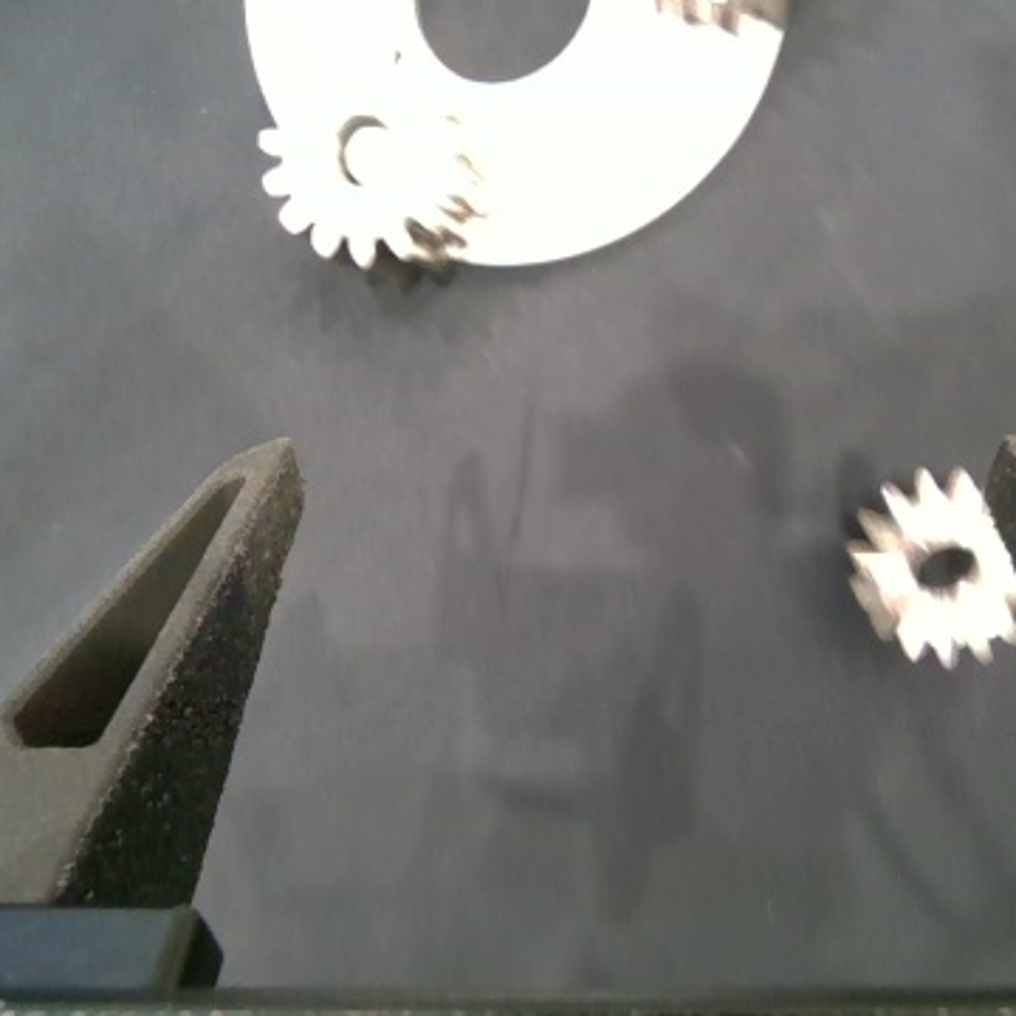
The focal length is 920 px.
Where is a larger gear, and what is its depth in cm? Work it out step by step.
Pixel: (365, 193)
Opposite edges: (369, 117), (369, 266)
Apparent size = 266 − 117 = 149 px
Actual size ≈ 3.9 cm
Distance from the camera = focal length × actual size ÷ apparent size = 920 × 3.9 ÷ 149 = 24.1 cm
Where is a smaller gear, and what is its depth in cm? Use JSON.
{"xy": [938, 568], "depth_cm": 20.9}
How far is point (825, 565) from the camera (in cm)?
23.5
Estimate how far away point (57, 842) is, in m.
0.068
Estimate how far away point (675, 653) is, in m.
0.244
